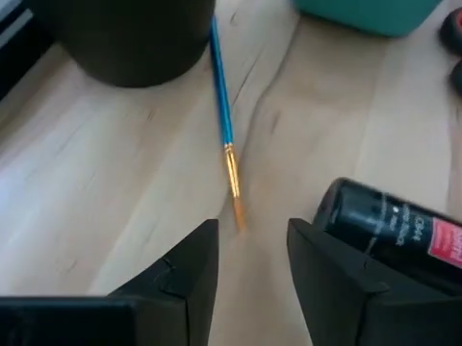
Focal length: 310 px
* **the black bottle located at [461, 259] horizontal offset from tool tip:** 6.7cm right
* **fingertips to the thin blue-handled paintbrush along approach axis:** 9.5cm
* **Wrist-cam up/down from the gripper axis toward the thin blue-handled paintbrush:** Up
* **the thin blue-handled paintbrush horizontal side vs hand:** Left
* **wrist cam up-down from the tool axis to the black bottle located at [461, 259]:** 0.5cm down
